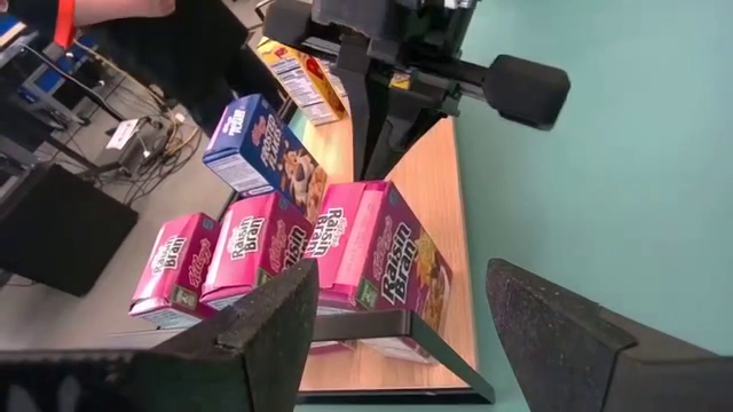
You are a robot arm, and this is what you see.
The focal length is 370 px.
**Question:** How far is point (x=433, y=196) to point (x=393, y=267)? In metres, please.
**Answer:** ~0.154m

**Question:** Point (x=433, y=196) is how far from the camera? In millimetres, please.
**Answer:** ~340mm

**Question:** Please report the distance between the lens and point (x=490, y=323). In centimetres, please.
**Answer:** ~29.9cm

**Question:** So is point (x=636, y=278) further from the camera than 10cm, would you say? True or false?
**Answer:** True

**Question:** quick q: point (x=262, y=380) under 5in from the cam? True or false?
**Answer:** True

